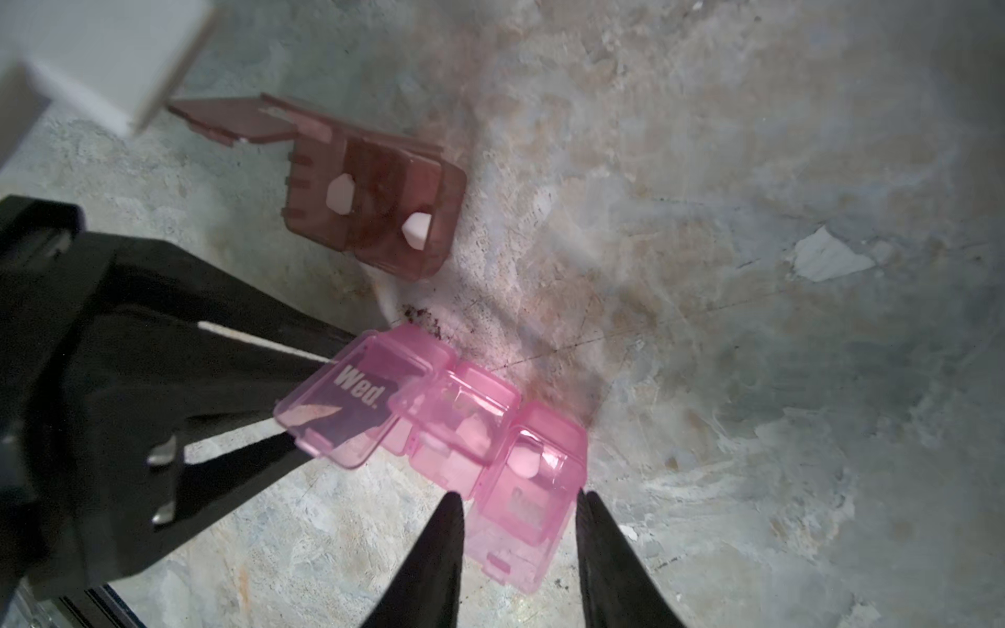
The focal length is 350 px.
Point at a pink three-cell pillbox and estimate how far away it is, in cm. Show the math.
Location: (395, 395)
Edge pixels: (329, 361), (567, 522)
Size in pixels = √((567 − 329)² + (522 − 361)²) = 287 px
Real size ≈ 8.3 cm
Depth = focal length × real size ÷ size in pixels = 350 × 8.3 ÷ 287 = 10.1 cm
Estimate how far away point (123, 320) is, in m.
0.07
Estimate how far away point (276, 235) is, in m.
0.15
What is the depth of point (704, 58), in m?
0.10
